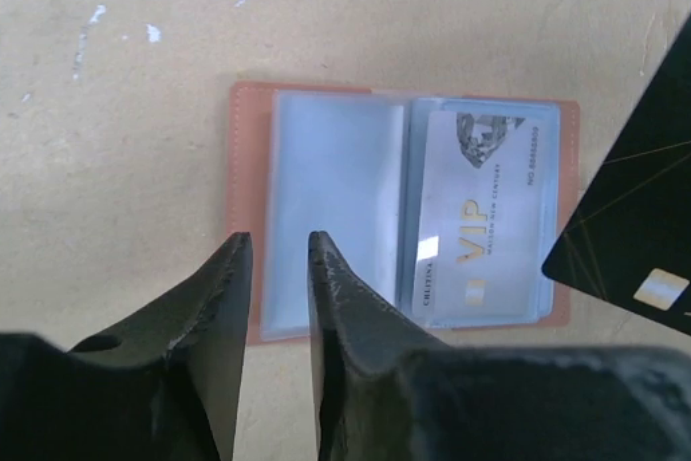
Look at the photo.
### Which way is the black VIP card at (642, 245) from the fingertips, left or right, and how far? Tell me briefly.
Close to 9.2 centimetres right.

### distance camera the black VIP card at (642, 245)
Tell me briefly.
13.0 centimetres, roughly.

